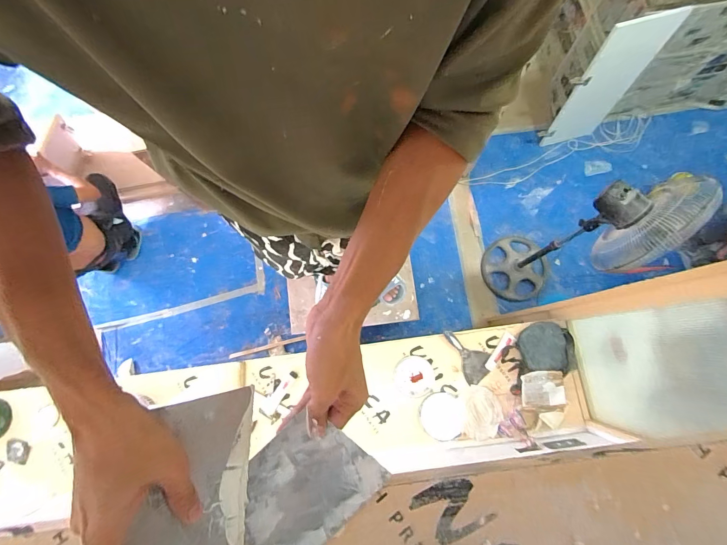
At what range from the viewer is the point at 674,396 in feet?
4.086

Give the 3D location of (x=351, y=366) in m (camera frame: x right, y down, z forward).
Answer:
(-0.011, 0.082, 0.311)

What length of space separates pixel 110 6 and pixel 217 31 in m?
0.052

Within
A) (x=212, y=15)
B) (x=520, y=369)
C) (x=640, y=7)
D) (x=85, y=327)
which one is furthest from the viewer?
(x=640, y=7)

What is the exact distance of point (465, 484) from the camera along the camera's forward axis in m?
0.323

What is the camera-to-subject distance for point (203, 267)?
2415 mm

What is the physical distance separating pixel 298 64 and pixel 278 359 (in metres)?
1.314

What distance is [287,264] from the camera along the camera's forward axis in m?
0.788

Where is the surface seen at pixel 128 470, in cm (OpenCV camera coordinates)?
(-16.8, 14.1, 25.2)

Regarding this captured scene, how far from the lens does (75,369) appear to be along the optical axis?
0.829 ft

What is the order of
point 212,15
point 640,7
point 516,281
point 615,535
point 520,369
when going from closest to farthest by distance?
1. point 212,15
2. point 615,535
3. point 520,369
4. point 640,7
5. point 516,281

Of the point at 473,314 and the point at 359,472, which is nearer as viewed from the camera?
the point at 359,472

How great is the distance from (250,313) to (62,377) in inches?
85.06

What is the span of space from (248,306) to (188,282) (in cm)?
43.9

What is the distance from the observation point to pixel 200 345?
2.215 m

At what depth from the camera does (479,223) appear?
2.437 meters

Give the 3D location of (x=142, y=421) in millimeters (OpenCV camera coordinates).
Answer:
(-166, 113, 266)

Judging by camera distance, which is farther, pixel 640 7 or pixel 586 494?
pixel 640 7

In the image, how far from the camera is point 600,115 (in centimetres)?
222.5

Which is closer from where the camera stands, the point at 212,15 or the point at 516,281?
the point at 212,15

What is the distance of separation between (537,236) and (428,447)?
5.694ft

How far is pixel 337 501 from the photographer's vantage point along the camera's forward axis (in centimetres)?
32.1

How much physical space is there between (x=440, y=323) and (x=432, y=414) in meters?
1.005
